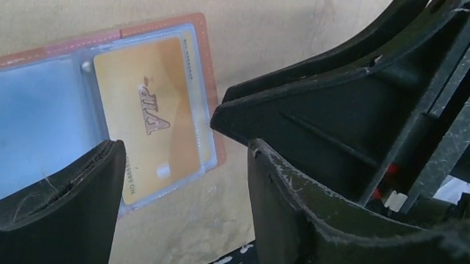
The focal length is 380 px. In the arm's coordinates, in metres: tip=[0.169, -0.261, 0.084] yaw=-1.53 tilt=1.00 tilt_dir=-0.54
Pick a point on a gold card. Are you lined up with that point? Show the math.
Gold card: at (140, 71)
Going straight down, the gripper lands at: (106, 126)
Error right in the image ≈ 0.020 m
Error up in the image ≈ 0.029 m
Image right, in the arm's axes = (cos(yaw), sin(yaw)) = (cos(-1.53), sin(-1.53)) = (0.041, -0.999)
Image up, in the arm's axes = (-sin(yaw), cos(yaw)) = (0.999, 0.041)
Move = error right × image right + error up × image up = 0.020 × (0.041, -0.999) + 0.029 × (0.999, 0.041) = (0.030, -0.019) m
Goal = tip + move = (0.169, -0.261) + (0.030, -0.019) = (0.199, -0.280) m
Distance to move = √(0.030² + (-0.019)²) = 0.036 m
Lined up (within 0.02 m)? 0.036 ≥ 0.02, so no
